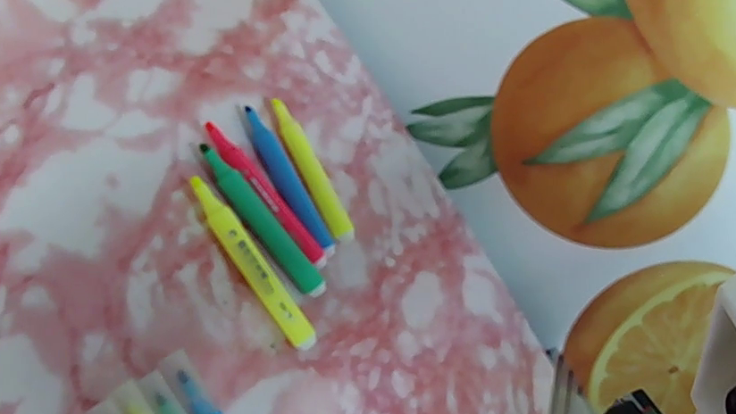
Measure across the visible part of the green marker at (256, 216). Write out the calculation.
Actual size ≈ 12.2 cm
Opposite edges: (199, 144), (319, 294)
Size in the image = √((319 - 199)² + (294 - 144)²) = 192 px
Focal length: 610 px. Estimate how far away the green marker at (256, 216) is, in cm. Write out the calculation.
Depth = focal length × actual size / size in the image = 610 × 12.2 / 192 = 38.8 cm
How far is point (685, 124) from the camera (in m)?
0.580
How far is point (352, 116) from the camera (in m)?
0.544
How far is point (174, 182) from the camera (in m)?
0.332
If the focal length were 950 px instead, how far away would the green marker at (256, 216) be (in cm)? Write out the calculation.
Depth = focal length × actual size / size in the image = 950 × 12.2 / 192 = 60.4 cm
